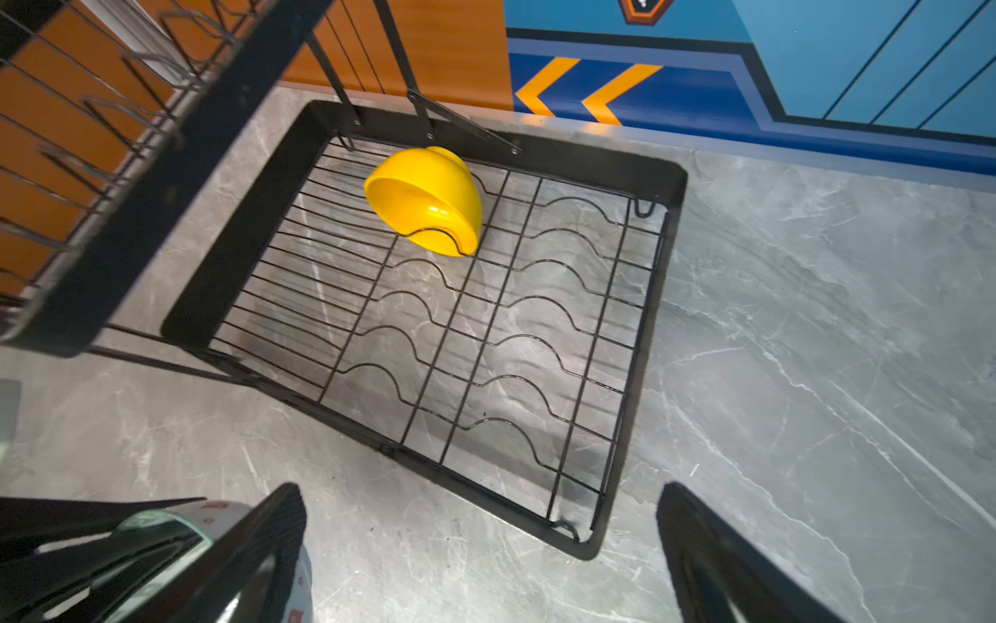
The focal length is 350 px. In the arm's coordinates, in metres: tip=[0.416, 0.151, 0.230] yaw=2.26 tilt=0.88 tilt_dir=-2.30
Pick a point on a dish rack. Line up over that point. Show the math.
Dish rack: pixel (472, 362)
Spot straight below the gripper: (528, 472)
Offset right in the picture ~ -0.048 m
Offset up in the picture ~ 0.088 m
Picture right, in the arm's axes = (cos(yaw), sin(yaw)) = (cos(2.26), sin(2.26)) = (-0.636, 0.772)
Picture up, in the arm's axes = (-sin(yaw), cos(yaw)) = (-0.772, -0.636)
Move = offset right * picture right + offset up * picture up = -0.048 * (-0.636, 0.772) + 0.088 * (-0.772, -0.636) = (-0.037, -0.093) m
Goal = tip + move = (0.416, 0.151) + (-0.037, -0.093) = (0.379, 0.058) m
Distance to move = sqrt((-0.037)**2 + (-0.093)**2) = 0.100 m
Already lined up (within 0.02 m)? 0.100 >= 0.02, so no
